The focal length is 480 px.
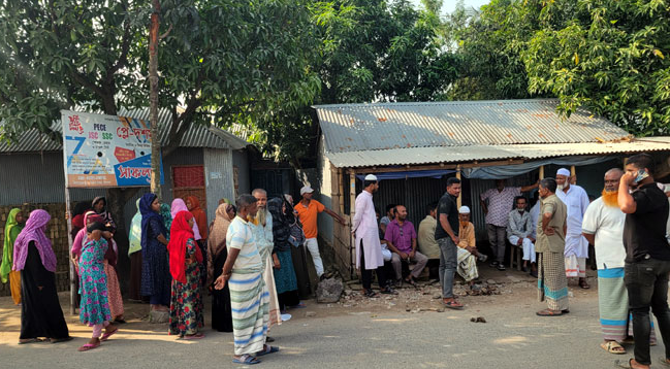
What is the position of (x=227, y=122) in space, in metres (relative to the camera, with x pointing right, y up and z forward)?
(-2.21, 1.29, 9.90)

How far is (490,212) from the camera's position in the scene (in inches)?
380

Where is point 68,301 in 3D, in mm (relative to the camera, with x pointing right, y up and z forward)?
(-4411, -1940, 7883)

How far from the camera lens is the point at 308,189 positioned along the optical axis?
8086 mm

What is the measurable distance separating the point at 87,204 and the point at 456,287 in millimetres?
6082

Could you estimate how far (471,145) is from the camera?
10230 millimetres

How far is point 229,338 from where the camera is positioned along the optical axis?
214 inches

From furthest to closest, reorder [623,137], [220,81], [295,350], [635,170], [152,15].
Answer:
[623,137], [220,81], [152,15], [295,350], [635,170]

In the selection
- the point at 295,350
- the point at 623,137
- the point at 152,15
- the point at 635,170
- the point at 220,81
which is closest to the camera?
the point at 635,170

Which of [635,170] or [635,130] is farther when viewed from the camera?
[635,130]

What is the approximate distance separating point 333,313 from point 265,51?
4678 millimetres

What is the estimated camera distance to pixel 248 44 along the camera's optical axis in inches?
345

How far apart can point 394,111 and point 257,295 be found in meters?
7.94

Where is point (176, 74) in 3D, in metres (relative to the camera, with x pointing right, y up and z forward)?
(-2.56, 1.77, 7.74)

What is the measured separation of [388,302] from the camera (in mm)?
7233

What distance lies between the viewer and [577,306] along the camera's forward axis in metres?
6.41

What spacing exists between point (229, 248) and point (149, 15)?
4.41m

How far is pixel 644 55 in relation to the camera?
35.9 ft

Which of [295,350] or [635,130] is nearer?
[295,350]

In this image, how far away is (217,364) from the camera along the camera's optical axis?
176 inches

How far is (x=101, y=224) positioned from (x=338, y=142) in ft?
18.6

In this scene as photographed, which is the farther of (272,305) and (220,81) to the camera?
(220,81)

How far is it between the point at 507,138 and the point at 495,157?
2.14 meters
